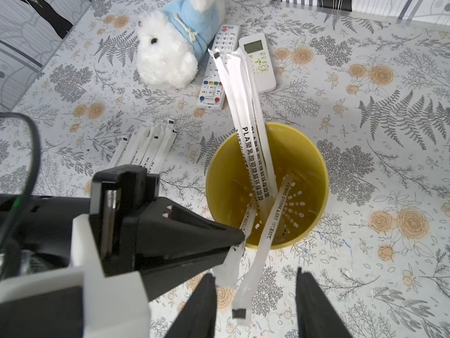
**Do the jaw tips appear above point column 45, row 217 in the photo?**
no

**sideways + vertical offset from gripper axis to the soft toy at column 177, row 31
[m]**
left by 0.141 metres / up by 0.092 metres

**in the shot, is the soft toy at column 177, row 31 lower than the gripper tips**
no

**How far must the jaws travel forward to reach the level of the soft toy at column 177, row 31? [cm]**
about 37.9 centimetres

